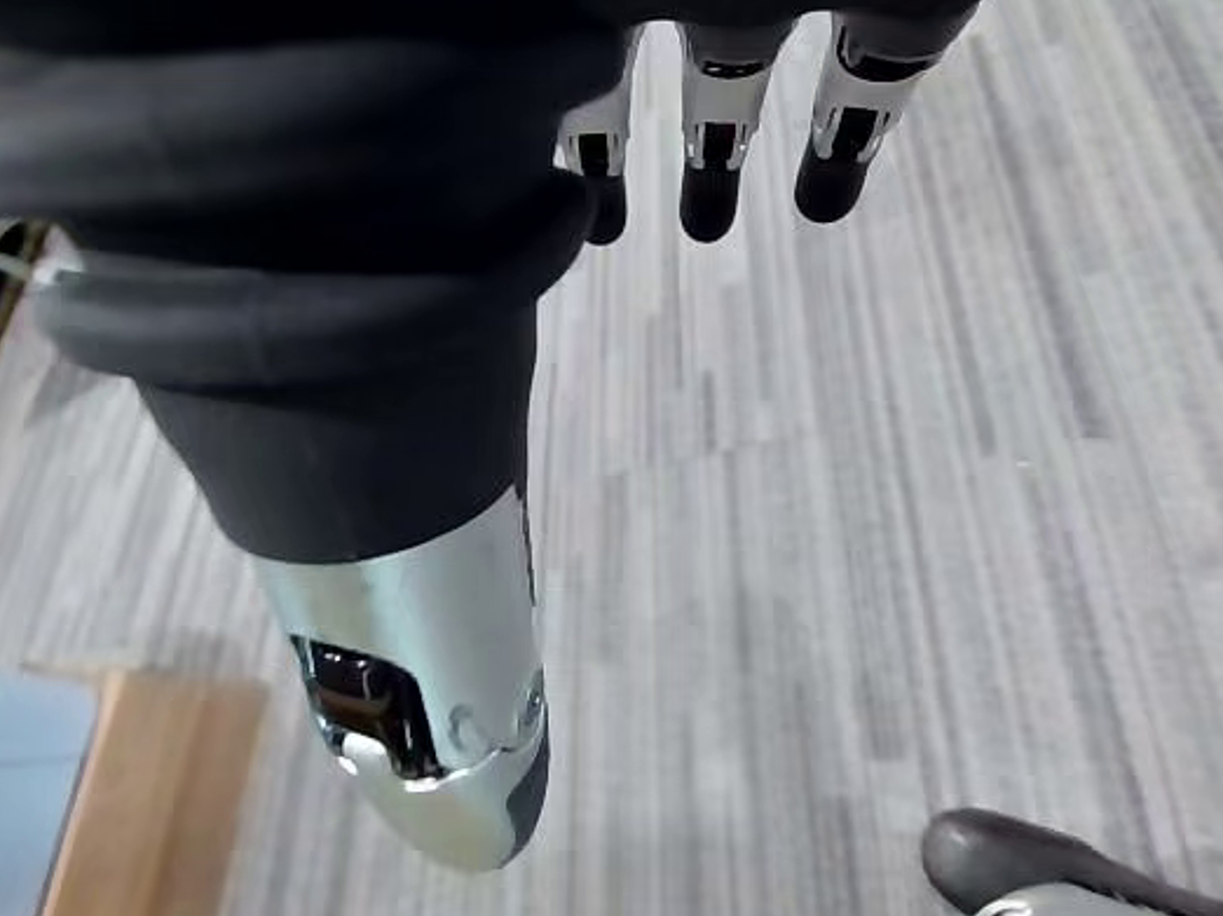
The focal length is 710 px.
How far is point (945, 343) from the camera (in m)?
0.62
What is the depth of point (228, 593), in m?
1.16
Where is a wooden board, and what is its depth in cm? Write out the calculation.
Position in the image: (146, 849)
Opposite edges: (79, 789), (235, 821)
Size in pixels = sqrt((235 - 79)^2 + (821 - 789)^2) = 159 px
Physical size ≈ 19.6 cm
Depth = focal length * physical size / size in pixels = 710 * 19.6 / 159 = 87.5 cm
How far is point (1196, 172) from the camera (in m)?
0.55
